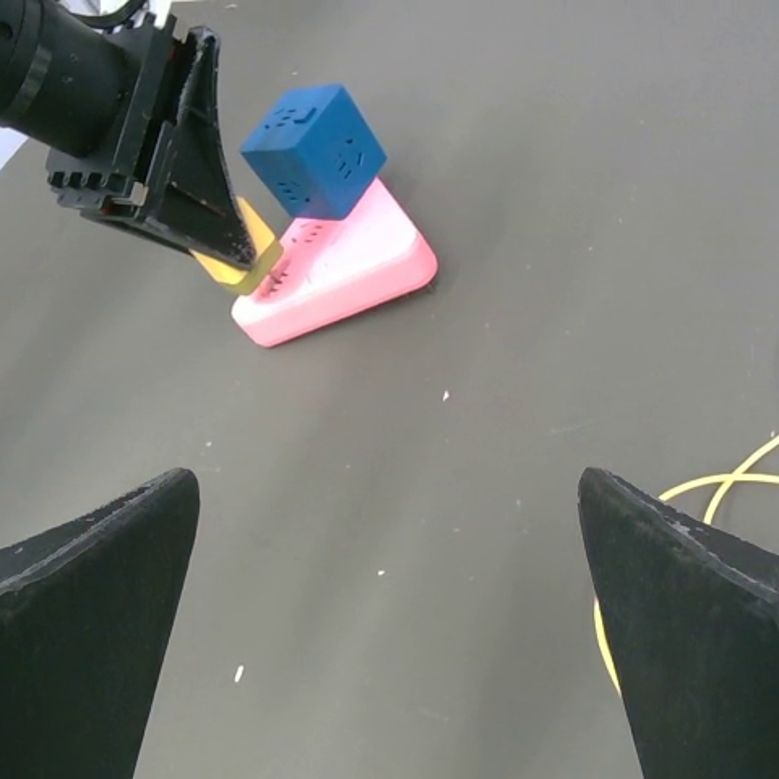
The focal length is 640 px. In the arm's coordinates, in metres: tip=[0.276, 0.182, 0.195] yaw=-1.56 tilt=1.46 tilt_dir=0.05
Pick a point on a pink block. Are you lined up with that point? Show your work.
Pink block: pixel (348, 266)
Spot straight below the gripper: (509, 643)
Offset right in the picture ≈ -0.073 m
Offset up in the picture ≈ 0.215 m
Picture right, in the arm's axes = (cos(yaw), sin(yaw)) = (cos(-1.56), sin(-1.56)) = (0.011, -1.000)
Picture up, in the arm's axes = (-sin(yaw), cos(yaw)) = (1.000, 0.011)
Move = offset right * picture right + offset up * picture up = -0.073 * (0.011, -1.000) + 0.215 * (1.000, 0.011) = (0.214, 0.075) m
New position = tip + move = (0.276, 0.182) + (0.214, 0.075) = (0.490, 0.257) m
Length of the move = sqrt(0.214^2 + 0.075^2) = 0.227 m
Lined up (within 0.02 m)? 0.227 >= 0.02, so no
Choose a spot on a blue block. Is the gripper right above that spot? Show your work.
Blue block: pixel (315, 153)
Spot straight below the gripper: (509, 643)
Offset right in the picture ≈ -0.080 m
Offset up in the picture ≈ 0.271 m
Picture right, in the arm's axes = (cos(yaw), sin(yaw)) = (cos(-1.56), sin(-1.56)) = (0.011, -1.000)
Picture up, in the arm's axes = (-sin(yaw), cos(yaw)) = (1.000, 0.011)
Move = offset right * picture right + offset up * picture up = -0.080 * (0.011, -1.000) + 0.271 * (1.000, 0.011) = (0.270, 0.083) m
New position = tip + move = (0.276, 0.182) + (0.270, 0.083) = (0.546, 0.265) m
Length of the move = sqrt(0.270^2 + 0.083^2) = 0.282 m
Lined up (within 0.02 m)? 0.282 >= 0.02, so no
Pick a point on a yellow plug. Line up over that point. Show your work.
Yellow plug: pixel (244, 283)
Spot straight below the gripper: (509, 643)
Offset right in the picture ≈ -0.132 m
Offset up in the picture ≈ 0.201 m
Picture right, in the arm's axes = (cos(yaw), sin(yaw)) = (cos(-1.56), sin(-1.56)) = (0.011, -1.000)
Picture up, in the arm's axes = (-sin(yaw), cos(yaw)) = (1.000, 0.011)
Move = offset right * picture right + offset up * picture up = -0.132 * (0.011, -1.000) + 0.201 * (1.000, 0.011) = (0.200, 0.134) m
New position = tip + move = (0.276, 0.182) + (0.200, 0.134) = (0.476, 0.316) m
Length of the move = sqrt(0.200^2 + 0.134^2) = 0.241 m
Lined up to begin with (within 0.02 m)? 0.241 >= 0.02, so no
